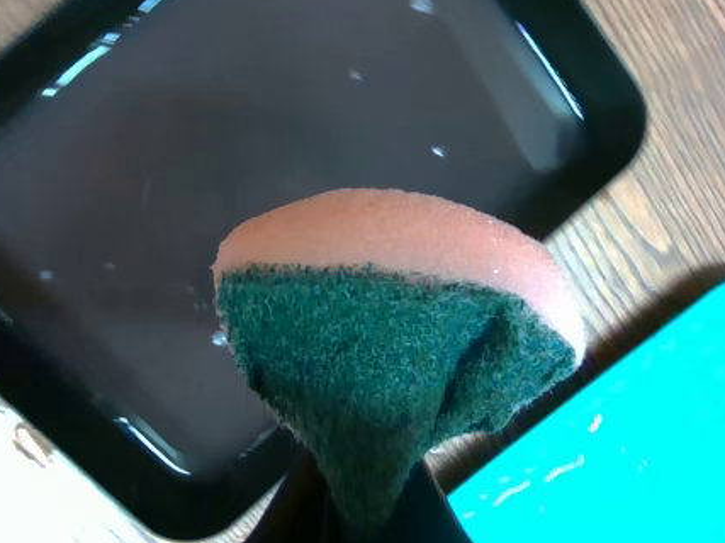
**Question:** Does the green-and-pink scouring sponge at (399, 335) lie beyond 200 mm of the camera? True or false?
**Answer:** False.

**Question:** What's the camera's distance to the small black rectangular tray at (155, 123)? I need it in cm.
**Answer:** 23.1 cm.

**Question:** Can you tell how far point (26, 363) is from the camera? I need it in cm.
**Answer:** 22.5 cm.

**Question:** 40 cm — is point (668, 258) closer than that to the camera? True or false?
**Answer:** True.

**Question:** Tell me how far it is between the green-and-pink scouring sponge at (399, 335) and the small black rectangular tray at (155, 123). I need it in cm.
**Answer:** 20.3 cm.

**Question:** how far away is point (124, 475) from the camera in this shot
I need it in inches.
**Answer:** 9.0 in.

